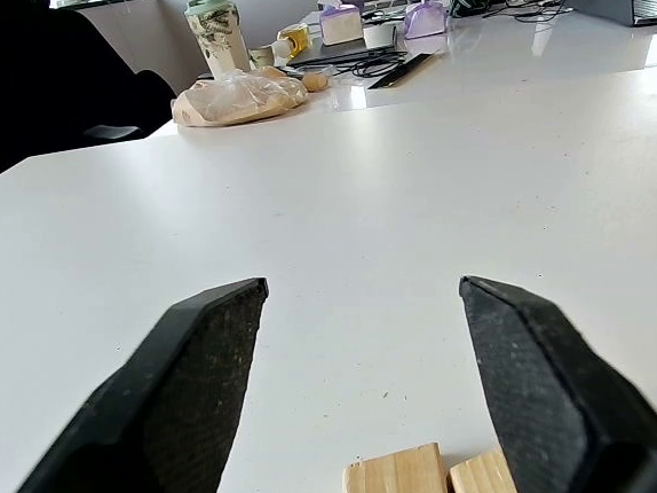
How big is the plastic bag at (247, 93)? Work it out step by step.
True span ≈ 23.6 cm
Edges: (172, 109), (303, 83)
Apparent span = √((303 − 172)² + (109 − 83)²) = 134 px
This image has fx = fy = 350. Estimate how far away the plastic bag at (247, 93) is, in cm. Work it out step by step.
Distance = focal length × true span / apparent span = 350 × 23.6 / 134 = 61.6 cm
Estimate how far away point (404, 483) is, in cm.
12.1
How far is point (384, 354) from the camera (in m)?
0.191
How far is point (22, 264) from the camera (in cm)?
32.4
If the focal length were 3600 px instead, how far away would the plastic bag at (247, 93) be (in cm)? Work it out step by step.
Distance = focal length × true span / apparent span = 3600 × 23.6 / 134 = 634.0 cm
